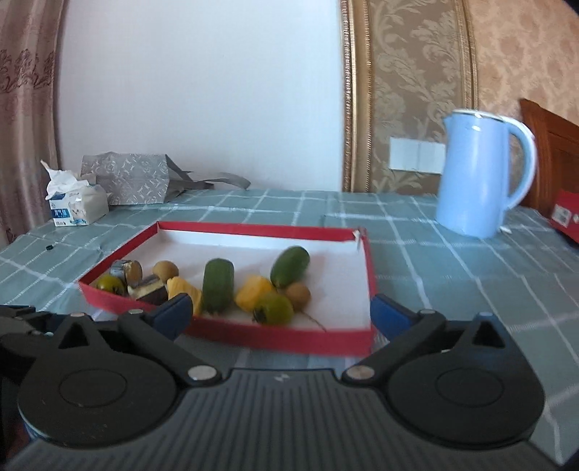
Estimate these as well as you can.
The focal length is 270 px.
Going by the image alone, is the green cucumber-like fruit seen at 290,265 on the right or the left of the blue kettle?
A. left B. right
A.
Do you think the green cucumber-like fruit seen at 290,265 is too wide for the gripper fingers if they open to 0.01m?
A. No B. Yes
B.
